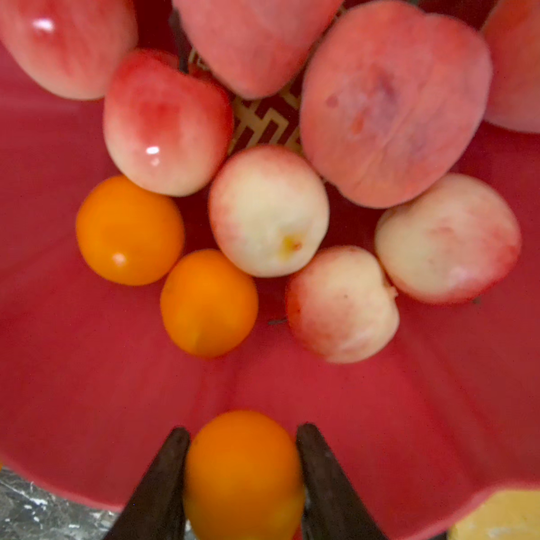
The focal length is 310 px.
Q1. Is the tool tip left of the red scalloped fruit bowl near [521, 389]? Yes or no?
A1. Yes.

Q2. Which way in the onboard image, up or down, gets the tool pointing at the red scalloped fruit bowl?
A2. Up.

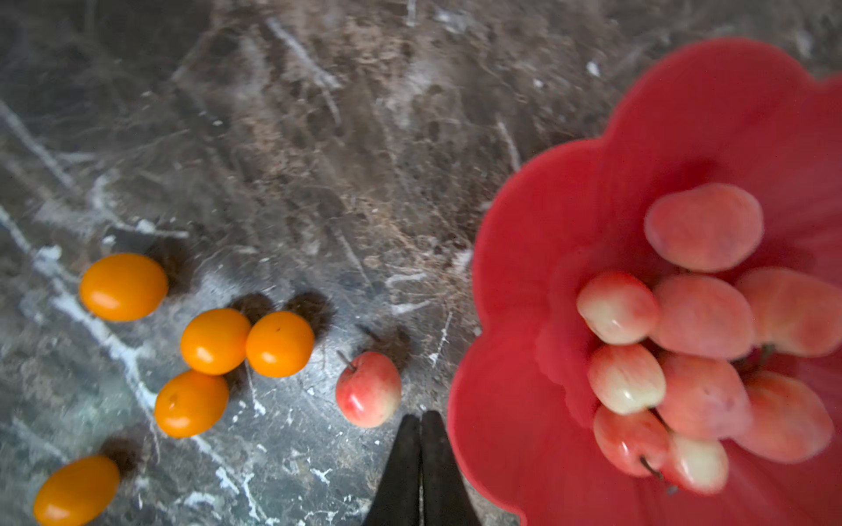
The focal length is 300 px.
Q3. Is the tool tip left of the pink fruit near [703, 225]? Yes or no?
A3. Yes.

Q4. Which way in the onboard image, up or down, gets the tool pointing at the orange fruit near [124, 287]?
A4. Up.

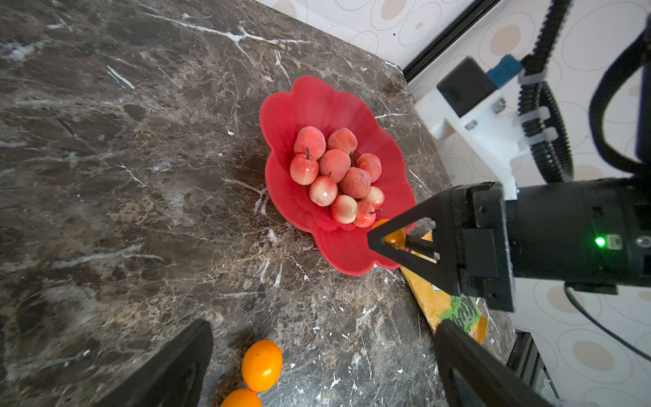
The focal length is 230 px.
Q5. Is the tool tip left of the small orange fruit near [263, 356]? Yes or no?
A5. No.

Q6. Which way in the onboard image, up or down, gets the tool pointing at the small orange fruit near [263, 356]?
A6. Down.

